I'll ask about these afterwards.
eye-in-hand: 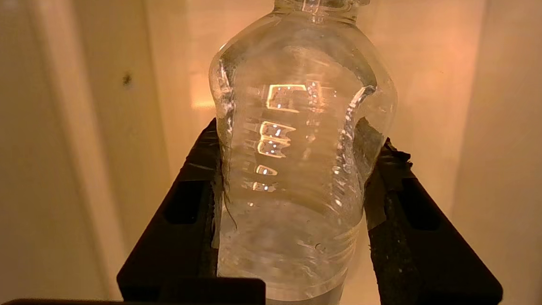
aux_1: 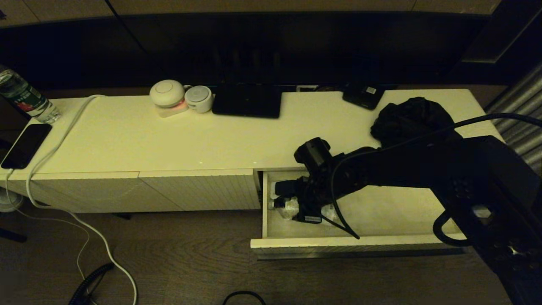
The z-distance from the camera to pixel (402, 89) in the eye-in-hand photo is 18.1 centimeters.
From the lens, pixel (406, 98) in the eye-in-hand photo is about 18.2 centimeters away.
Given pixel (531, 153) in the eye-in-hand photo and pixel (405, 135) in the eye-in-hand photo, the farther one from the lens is pixel (405, 135) in the eye-in-hand photo.
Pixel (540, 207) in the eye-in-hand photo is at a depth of 12.9 centimeters.
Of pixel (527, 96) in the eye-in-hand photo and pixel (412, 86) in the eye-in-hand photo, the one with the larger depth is pixel (412, 86) in the eye-in-hand photo.
